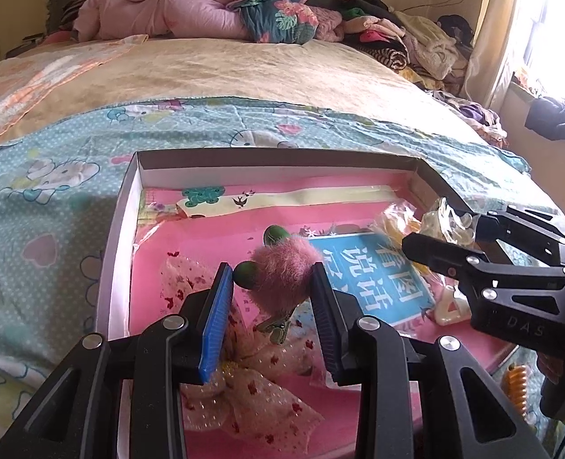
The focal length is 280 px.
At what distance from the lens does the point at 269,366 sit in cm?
12.0

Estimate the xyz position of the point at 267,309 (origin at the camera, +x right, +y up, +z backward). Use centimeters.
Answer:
(-0.6, -3.5, -11.5)

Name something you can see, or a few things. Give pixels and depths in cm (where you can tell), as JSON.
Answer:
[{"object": "plastic bag", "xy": [446, 219], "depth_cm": 15.3}, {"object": "shallow box", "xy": [123, 207], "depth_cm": 15.9}, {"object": "fluffy pink pompom hair clip", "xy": [280, 273], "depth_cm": 11.3}, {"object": "sheer spotted bow", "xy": [251, 395], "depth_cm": 10.2}, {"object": "orange spiral hair tie", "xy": [516, 386]}]

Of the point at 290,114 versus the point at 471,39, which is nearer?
the point at 290,114

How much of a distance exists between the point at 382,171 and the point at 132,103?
33.9 cm

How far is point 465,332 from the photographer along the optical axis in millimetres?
171

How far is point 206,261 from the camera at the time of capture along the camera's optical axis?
180 mm

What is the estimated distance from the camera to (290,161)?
0.802 ft

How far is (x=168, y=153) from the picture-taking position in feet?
0.670

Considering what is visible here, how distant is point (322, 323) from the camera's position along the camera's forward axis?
0.298 feet

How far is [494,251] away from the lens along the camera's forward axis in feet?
0.662

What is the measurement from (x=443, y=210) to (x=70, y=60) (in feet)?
3.211

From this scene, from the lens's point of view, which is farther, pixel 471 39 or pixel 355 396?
pixel 471 39

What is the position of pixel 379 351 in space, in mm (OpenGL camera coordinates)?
(27, -34, -67)

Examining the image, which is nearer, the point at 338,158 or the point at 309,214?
the point at 309,214

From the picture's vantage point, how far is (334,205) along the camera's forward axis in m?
0.248

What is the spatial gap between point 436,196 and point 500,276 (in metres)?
0.191

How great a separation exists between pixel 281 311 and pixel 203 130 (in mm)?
259
